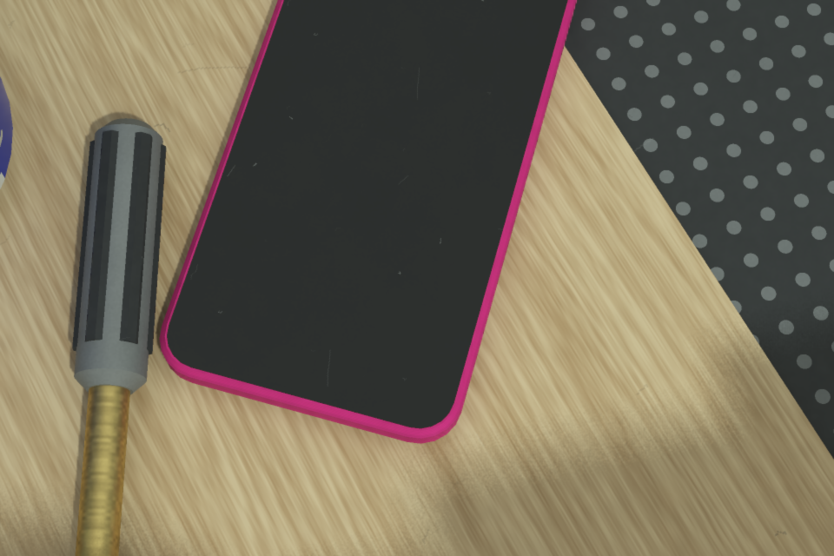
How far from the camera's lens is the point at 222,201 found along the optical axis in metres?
0.385

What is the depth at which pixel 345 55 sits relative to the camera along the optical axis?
39.9cm

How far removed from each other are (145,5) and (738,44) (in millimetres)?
159

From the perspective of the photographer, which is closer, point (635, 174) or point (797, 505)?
point (797, 505)

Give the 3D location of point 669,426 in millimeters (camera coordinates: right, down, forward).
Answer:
(61, 36, 374)

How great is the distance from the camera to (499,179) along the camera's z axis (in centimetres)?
38.7

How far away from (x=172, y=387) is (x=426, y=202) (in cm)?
7.7

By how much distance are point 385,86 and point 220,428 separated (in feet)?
0.317

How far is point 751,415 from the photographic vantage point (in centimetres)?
37.5

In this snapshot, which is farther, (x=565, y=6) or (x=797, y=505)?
(x=565, y=6)

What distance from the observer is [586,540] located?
36.5 centimetres

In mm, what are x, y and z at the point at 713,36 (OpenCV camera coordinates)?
(79, -64, 413)

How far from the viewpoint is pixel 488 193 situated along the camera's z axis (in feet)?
1.267

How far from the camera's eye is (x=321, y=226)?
383mm

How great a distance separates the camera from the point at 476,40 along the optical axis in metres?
0.401

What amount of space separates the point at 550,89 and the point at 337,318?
82 mm
